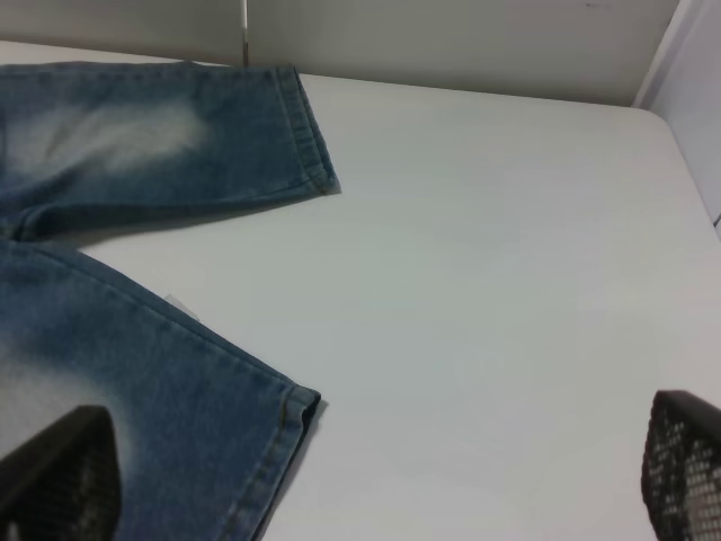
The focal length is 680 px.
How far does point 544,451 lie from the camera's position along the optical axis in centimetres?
42.1

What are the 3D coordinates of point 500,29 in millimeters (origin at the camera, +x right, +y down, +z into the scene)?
(132, -233, 664)

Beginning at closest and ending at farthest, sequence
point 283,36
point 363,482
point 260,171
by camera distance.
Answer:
point 363,482 → point 260,171 → point 283,36

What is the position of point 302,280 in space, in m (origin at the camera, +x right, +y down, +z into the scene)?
(-0.044, 0.006, 0.491)

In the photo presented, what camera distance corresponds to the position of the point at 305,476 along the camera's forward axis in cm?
39.4

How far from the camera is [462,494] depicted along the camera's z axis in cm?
39.7

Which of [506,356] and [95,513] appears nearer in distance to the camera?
[95,513]

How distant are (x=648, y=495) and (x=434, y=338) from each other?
0.356 metres

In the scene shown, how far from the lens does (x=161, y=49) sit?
67.2 centimetres

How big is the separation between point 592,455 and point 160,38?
0.531 metres

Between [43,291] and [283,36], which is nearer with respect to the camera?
[43,291]

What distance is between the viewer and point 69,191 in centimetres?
51.9

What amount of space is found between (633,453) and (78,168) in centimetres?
44.5

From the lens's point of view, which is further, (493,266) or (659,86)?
(659,86)

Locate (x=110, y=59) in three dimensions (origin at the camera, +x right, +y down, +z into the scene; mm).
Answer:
(-237, -200, 652)

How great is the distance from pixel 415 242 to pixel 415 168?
0.294 feet

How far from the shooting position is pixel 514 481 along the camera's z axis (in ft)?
1.330

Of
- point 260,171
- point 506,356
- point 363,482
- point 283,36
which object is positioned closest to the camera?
point 363,482

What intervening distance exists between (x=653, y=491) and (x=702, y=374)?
1.341 ft

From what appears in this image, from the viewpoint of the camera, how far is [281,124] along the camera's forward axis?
23.83 inches

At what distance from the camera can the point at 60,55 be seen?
0.643m

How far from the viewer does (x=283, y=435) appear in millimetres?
406

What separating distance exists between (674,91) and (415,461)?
19.04 inches
